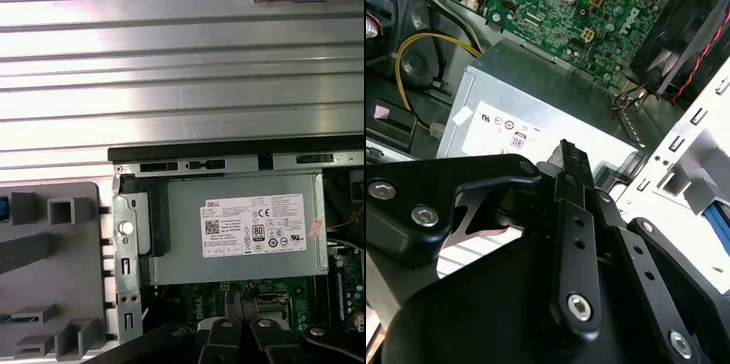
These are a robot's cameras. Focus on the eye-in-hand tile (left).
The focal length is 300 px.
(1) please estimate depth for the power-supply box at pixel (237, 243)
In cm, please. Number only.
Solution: 22
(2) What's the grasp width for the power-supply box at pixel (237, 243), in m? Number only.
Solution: 0.08
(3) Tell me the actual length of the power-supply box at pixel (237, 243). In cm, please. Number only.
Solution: 11
